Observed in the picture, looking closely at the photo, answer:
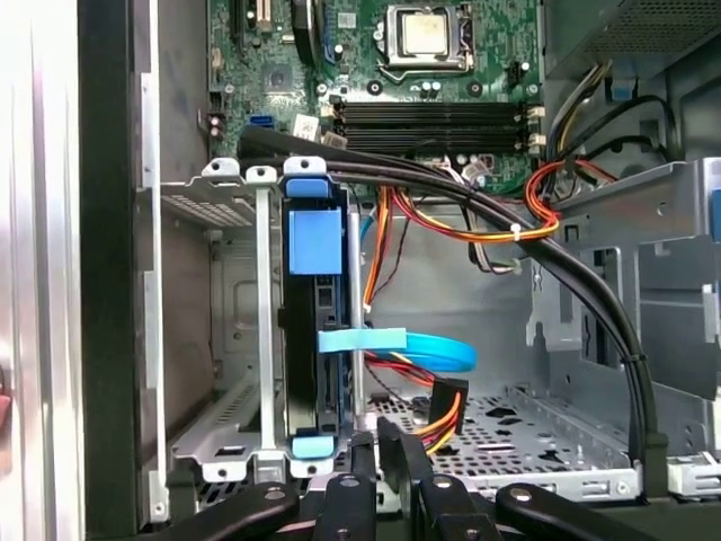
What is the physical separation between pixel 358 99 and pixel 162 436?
0.845 ft

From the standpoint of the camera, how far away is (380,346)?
6.88 inches

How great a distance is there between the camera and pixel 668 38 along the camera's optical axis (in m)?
0.293

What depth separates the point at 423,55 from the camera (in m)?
0.324

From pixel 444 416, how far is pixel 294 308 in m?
0.077

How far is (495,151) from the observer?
32.9 centimetres

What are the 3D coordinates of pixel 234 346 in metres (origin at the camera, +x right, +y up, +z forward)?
(-0.093, -0.052, 0.329)

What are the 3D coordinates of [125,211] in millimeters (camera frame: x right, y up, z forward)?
(-86, 24, 161)

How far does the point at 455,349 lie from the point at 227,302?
203 millimetres

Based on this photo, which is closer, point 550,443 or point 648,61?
point 550,443

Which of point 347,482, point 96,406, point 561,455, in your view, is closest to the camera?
point 347,482

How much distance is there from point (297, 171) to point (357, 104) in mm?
162

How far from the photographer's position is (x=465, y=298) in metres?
0.345

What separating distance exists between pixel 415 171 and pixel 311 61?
0.112 metres

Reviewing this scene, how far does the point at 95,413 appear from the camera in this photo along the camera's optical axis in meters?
0.159

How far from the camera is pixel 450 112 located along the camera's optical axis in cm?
32.5

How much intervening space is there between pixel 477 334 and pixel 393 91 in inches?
7.59

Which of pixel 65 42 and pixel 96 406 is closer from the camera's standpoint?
pixel 96 406

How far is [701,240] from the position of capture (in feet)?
0.624

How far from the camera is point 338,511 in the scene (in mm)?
96

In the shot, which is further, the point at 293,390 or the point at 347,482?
the point at 293,390

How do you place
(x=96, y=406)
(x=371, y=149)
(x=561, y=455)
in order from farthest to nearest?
(x=371, y=149)
(x=561, y=455)
(x=96, y=406)

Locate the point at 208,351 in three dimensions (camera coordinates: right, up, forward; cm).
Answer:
(-10.5, -5.2, 30.6)
